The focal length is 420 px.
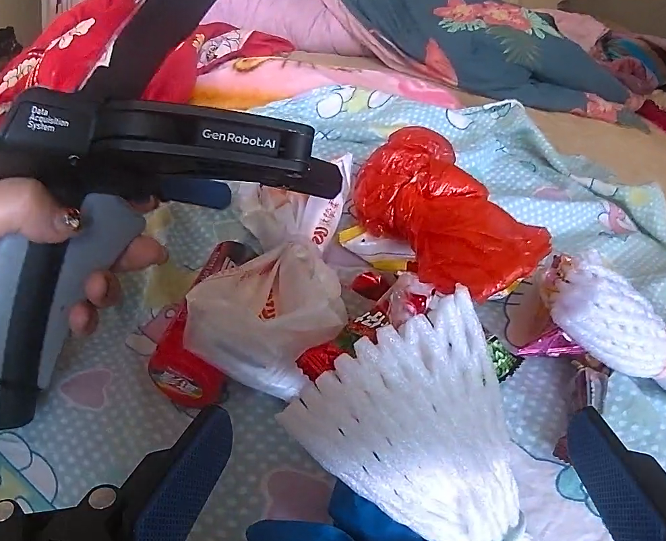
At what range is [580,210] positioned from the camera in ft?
0.982

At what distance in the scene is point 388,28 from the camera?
814mm

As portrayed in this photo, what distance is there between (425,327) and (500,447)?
40 millimetres

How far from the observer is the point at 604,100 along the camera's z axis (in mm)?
754

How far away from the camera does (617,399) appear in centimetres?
17.1

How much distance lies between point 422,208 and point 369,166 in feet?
0.150

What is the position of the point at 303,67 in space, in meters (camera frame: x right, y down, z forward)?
(-0.044, -0.253, 0.472)

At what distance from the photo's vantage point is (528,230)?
0.183 metres

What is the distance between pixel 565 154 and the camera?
518 millimetres

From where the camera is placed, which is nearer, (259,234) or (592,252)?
(592,252)

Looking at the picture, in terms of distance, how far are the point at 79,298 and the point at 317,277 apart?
0.104m

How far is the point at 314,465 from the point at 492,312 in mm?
139

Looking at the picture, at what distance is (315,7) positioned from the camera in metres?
0.921

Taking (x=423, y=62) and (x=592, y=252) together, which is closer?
(x=592, y=252)

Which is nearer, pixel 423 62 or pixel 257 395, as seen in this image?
pixel 257 395

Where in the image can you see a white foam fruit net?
(425, 425)

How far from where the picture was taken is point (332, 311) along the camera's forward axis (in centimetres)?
14.9

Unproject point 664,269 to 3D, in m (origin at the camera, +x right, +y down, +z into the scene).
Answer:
(0.266, -0.005, 0.256)
